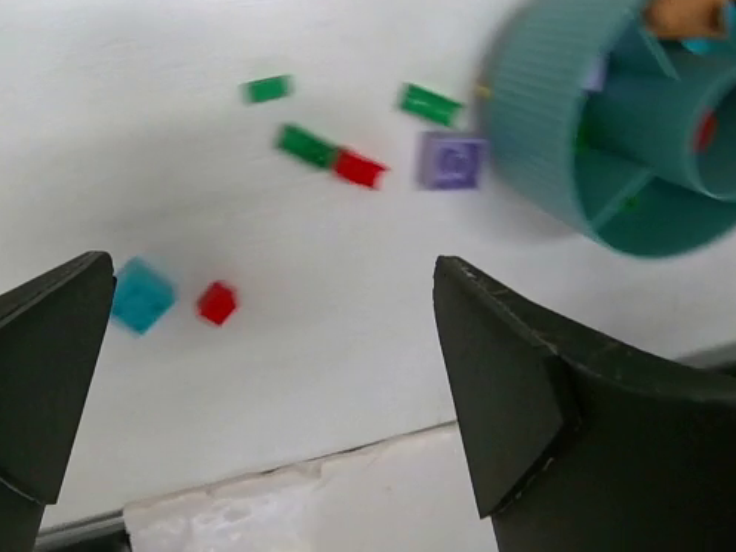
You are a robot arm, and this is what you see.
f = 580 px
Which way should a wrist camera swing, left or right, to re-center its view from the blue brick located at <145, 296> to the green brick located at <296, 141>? right
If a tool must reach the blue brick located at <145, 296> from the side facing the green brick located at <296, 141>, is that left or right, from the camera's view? right
